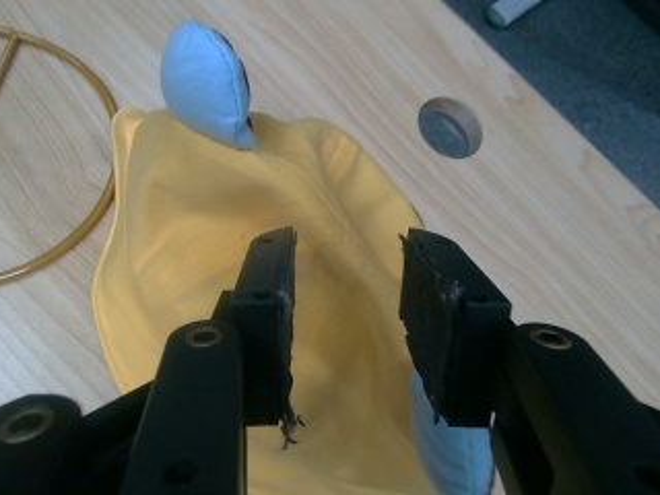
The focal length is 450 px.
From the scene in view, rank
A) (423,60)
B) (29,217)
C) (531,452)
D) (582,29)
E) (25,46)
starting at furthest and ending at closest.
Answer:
(582,29) > (423,60) > (25,46) > (29,217) > (531,452)

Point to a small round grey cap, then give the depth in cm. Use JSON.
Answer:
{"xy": [450, 126], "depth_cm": 32.5}

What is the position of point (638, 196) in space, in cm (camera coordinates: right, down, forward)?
(23.3, -3.8, 35.1)

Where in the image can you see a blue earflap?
(207, 83)

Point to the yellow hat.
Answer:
(209, 269)

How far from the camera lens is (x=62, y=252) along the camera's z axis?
0.752ft

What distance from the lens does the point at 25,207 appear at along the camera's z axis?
0.763 feet

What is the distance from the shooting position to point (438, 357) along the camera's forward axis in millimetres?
81

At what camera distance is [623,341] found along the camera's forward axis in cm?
30.8

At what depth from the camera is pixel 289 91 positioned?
298 mm

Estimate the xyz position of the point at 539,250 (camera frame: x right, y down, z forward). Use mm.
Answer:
(142, 2, 312)

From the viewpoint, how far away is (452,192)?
0.308m

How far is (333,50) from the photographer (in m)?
0.318

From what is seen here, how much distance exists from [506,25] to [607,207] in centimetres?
111.8

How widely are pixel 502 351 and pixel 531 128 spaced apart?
1.026 ft

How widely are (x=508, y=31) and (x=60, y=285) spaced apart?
4.435ft

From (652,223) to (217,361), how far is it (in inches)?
15.08

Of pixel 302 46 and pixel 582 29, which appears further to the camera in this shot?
pixel 582 29

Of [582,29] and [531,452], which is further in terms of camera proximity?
[582,29]

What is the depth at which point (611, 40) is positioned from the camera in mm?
1355
